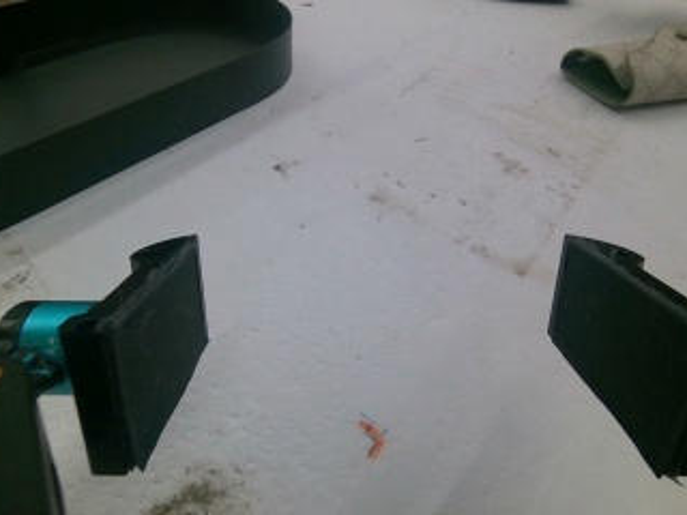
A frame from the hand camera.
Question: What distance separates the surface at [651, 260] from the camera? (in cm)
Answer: 19.6

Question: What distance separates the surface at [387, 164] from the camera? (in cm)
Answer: 23.7

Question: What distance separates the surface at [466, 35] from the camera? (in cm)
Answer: 39.0

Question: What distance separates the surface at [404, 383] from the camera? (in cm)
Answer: 14.8

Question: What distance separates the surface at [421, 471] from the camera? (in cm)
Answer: 12.8

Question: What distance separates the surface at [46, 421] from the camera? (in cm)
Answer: 11.9

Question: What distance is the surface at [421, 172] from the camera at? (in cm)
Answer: 23.3

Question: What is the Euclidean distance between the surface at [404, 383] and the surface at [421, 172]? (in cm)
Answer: 12.0

